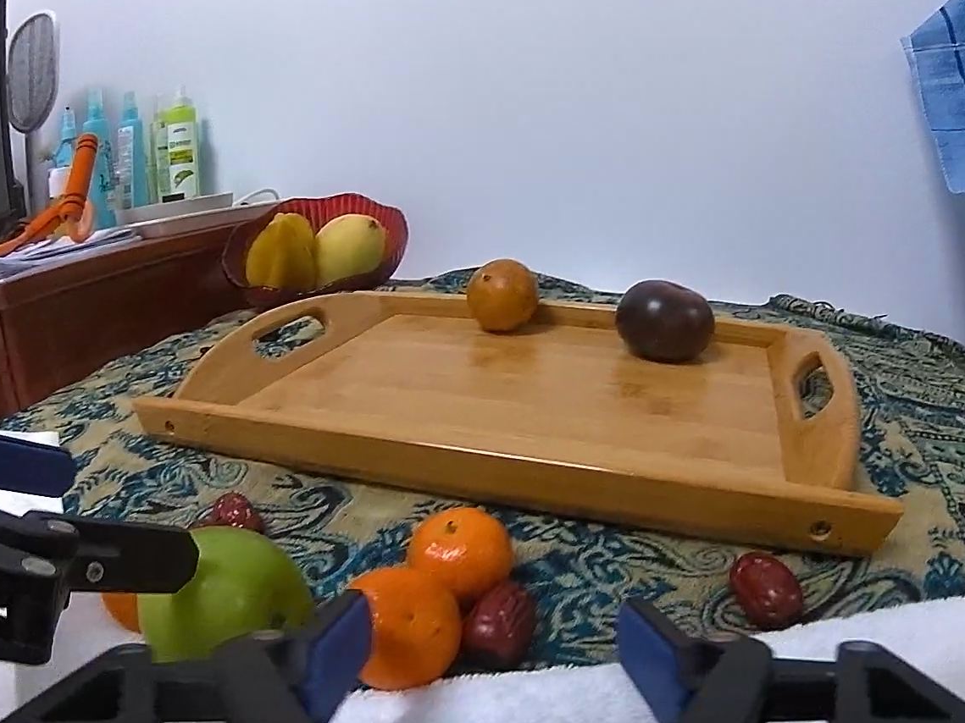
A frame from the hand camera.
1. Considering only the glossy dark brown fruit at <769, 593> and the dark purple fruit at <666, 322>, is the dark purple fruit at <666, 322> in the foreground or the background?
The background.
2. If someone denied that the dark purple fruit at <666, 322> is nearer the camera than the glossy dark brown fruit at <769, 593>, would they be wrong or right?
Right.
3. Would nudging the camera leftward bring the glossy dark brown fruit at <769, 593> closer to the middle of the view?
No.
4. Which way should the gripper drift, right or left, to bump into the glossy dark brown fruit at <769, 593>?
Right.
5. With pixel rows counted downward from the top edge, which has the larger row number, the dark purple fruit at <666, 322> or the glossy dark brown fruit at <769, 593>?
The glossy dark brown fruit.
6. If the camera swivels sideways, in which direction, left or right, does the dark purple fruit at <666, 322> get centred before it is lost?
Right.
